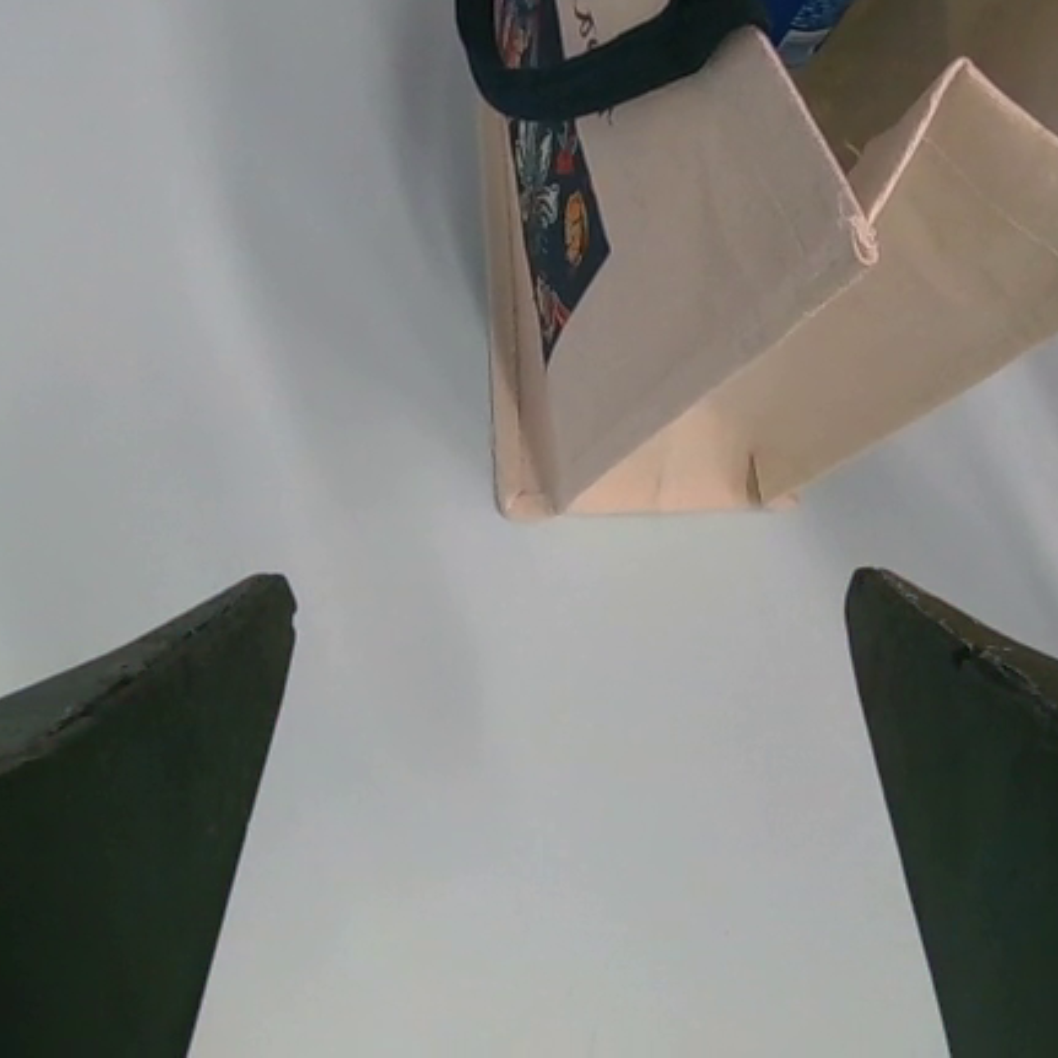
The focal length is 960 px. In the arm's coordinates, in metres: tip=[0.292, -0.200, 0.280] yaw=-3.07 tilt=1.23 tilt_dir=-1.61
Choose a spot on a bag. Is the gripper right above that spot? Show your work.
Bag: at (752, 261)
Where the gripper would land: (391, 722)
Gap right in the picture ≈ 0.063 m
Gap up in the picture ≈ 0.100 m
Picture right, in the arm's axes = (cos(yaw), sin(yaw)) = (cos(-3.07), sin(-3.07)) = (-0.997, -0.072)
Picture up, in the arm's axes = (-sin(yaw), cos(yaw)) = (0.072, -0.997)
Move = gap right × picture right + gap up × picture up = 0.063 × (-0.997, -0.072) + 0.100 × (0.072, -0.997) = (-0.056, -0.104) m
New position = tip + move = (0.292, -0.200) + (-0.056, -0.104) = (0.236, -0.304) m
Length of the move = √((-0.056)² + (-0.104)²) = 0.118 m
Lined up (within 0.02 m)? 0.118 ≥ 0.02, so no
